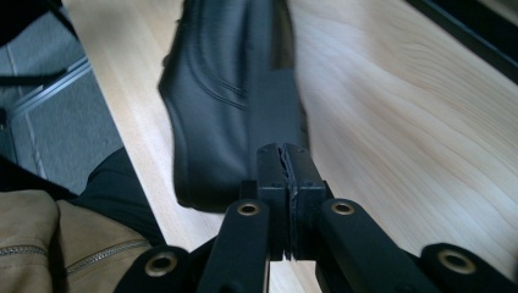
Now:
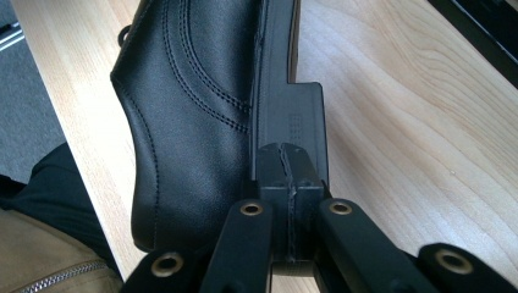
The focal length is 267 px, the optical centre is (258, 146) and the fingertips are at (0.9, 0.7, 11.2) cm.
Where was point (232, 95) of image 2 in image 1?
[235, 86]
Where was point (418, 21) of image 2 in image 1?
[400, 21]
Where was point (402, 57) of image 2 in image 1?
[388, 51]
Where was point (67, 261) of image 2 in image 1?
[121, 239]
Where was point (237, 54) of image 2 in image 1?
[238, 57]
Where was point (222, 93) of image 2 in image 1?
[229, 86]
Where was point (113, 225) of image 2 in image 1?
[158, 202]
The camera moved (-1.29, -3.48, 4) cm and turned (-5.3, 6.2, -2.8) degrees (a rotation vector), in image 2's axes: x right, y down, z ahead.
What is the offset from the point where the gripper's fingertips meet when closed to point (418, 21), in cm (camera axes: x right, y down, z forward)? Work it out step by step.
In image 1: (400, 21)
Lens distortion: small
With the camera's turn undone = (400, 21) rotated by (5.3, -6.2, 2.8) degrees = (377, 4)
Shift in x = 377 - 418 = -41 px
Pixels from centre = 377 - 258 = 119 px
Depth = (focal length * move right - pixels from centre * move ahead) / shift = (267 * (-1.29) - 119 * 4) / (-41) = (-344.43 - 476) / (-41) = -820.43 / (-41) = 20.0 cm
Right of the camera: about 12.1 cm
Down from the camera: about -9.5 cm
Offset = (right, down, depth) - fingertips = (12.1, -9.5, 20.0) - (0.9, 0.7, 11.2) = (11.2, -10.2, 8.8) cm
Between the fingers? no
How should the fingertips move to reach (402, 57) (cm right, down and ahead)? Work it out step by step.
In image 1: (388, 51)
Lens distortion: small
With the camera's turn undone = (388, 51) rotated by (5.3, -6.2, 2.8) degrees = (363, 33)
Shift in x = 363 - 402 = -39 px
Pixels from centre = 363 - 258 = 105 px
Depth = (focal length * move right - pixels from centre * move ahead) / shift = (267 * (-1.29) - 105 * 4) / (-39) = (-344.43 - 420) / (-39) = -764.43 / (-39) = 19.6 cm
Right of the camera = (x - centre x) * depth / focal length = (402 - 258) * 19.6 / 267 = 10.6 cm
Down from the camera = (y - centre y) * depth / focal length = (57 - 146) * 19.6 / 267 = -6.5 cm
Offset = (right, down, depth) - fingertips = (10.6, -6.5, 19.6) - (0.9, 0.7, 11.2) = (9.7, -7.2, 8.4) cm
Between the fingers? no
